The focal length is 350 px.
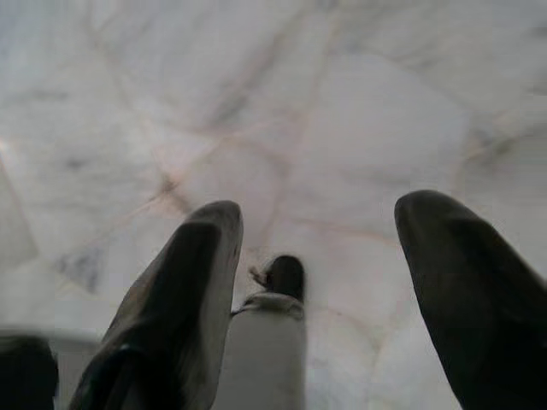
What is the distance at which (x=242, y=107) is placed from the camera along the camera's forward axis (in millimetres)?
677

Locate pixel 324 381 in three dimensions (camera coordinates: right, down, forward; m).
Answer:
(0.094, 0.326, 0.617)

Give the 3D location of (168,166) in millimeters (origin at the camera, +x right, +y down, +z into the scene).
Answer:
(-205, -64, 689)

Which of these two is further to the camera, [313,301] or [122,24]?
[122,24]

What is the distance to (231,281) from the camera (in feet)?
0.271

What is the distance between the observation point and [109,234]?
0.697 m

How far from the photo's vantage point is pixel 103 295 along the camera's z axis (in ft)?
2.255

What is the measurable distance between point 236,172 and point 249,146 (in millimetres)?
57

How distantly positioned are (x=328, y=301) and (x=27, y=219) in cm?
65.2

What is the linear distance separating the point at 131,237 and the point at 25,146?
0.356 m

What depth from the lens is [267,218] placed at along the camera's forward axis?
0.653 meters

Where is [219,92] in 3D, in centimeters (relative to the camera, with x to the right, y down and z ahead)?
(-10.5, -21.1, 68.8)

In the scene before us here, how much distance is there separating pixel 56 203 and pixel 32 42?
1.305 feet

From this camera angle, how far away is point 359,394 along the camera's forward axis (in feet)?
1.992

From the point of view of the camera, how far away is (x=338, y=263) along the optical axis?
62.7 centimetres

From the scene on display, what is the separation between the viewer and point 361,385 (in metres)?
0.607

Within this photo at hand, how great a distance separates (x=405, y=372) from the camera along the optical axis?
598mm

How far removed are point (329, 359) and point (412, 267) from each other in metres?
0.596

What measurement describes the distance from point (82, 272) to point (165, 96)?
1.296 ft
